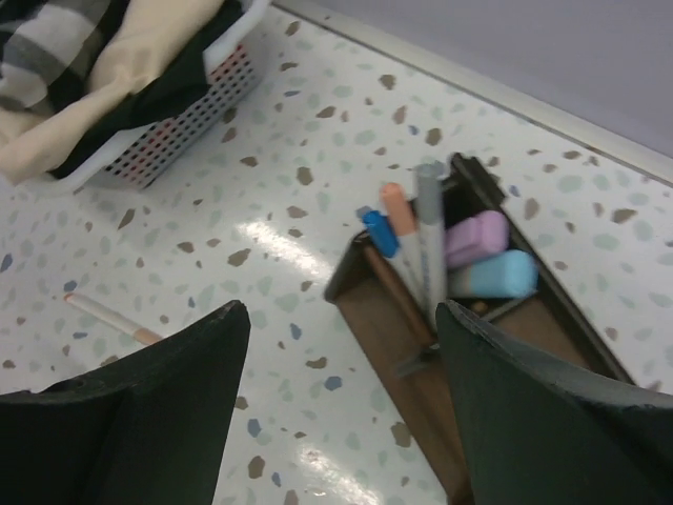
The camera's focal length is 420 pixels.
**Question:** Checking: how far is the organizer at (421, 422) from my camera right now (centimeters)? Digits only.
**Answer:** 30.3

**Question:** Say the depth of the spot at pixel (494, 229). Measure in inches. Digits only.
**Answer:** 8.3

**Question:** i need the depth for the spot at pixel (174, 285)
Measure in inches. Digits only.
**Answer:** 16.1

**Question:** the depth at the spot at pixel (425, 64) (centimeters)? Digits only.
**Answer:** 41.6

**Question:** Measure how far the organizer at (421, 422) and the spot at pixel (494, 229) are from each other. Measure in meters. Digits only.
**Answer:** 0.164

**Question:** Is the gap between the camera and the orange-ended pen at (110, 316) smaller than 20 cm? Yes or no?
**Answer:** no

